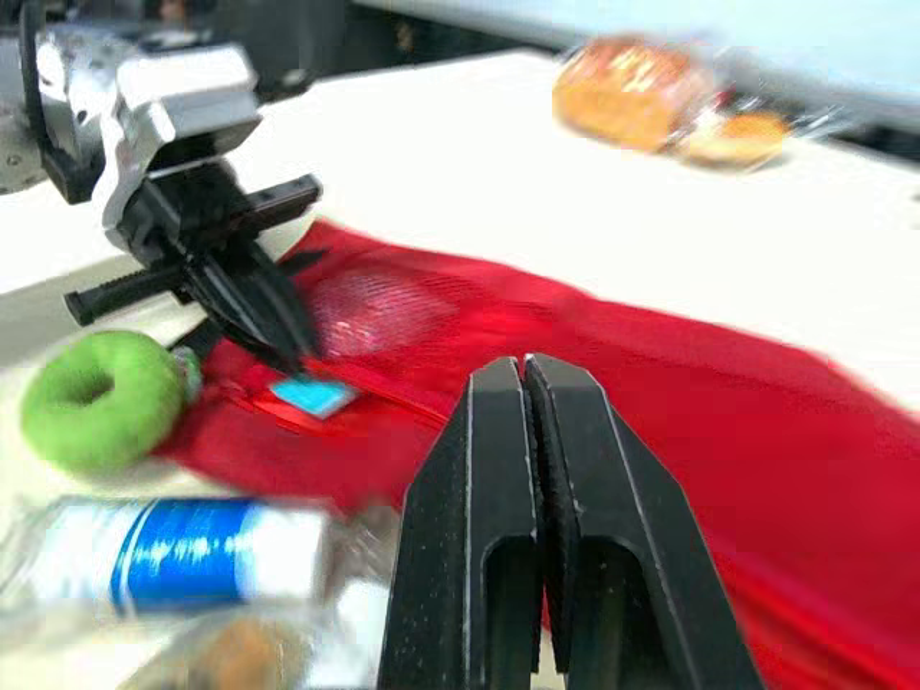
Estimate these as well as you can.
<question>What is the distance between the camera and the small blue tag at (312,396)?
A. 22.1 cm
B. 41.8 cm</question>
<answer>A</answer>
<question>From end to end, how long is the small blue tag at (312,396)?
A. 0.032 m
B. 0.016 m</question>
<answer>A</answer>
